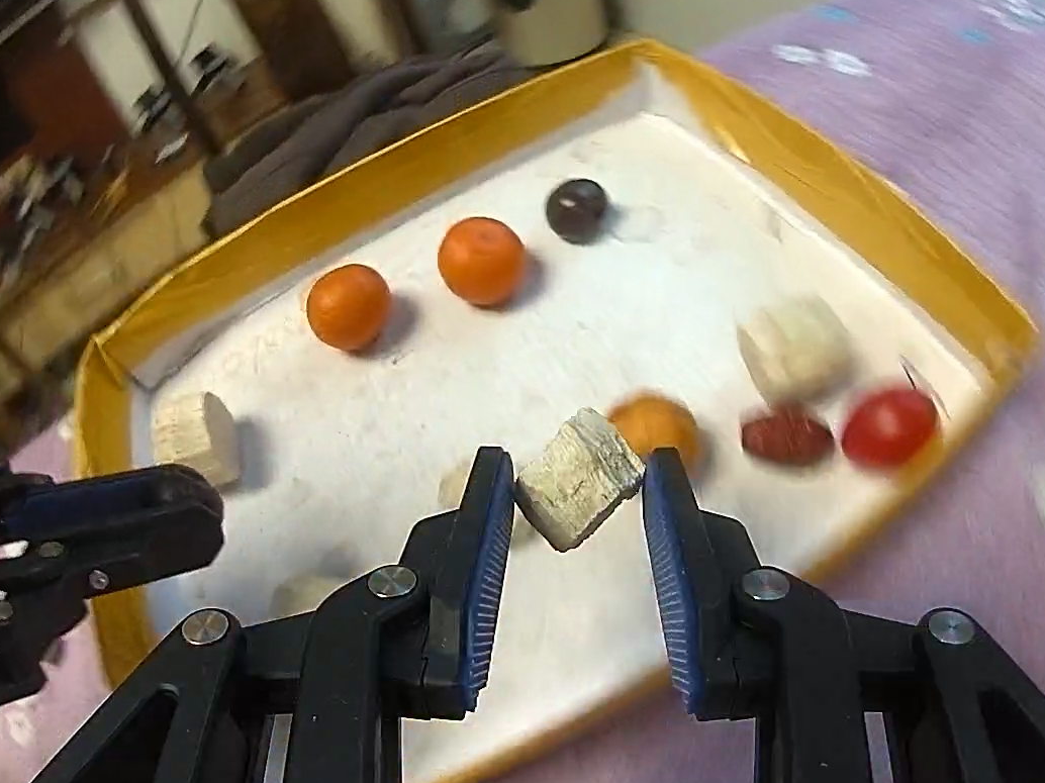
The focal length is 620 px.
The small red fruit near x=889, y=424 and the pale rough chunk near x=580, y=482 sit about 104 mm from each other.
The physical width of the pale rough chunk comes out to 24 mm.
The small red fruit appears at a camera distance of 163 mm.
